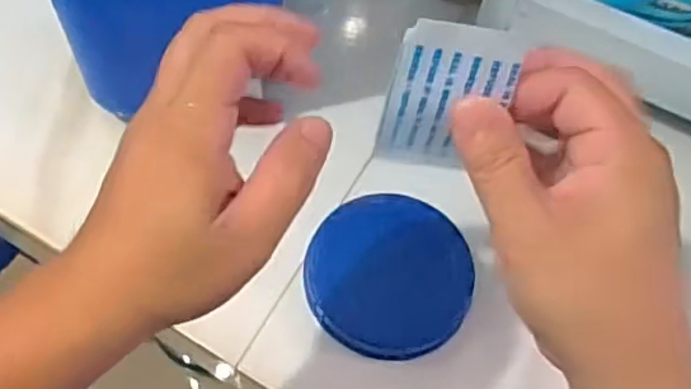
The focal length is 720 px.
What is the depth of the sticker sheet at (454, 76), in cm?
31.3
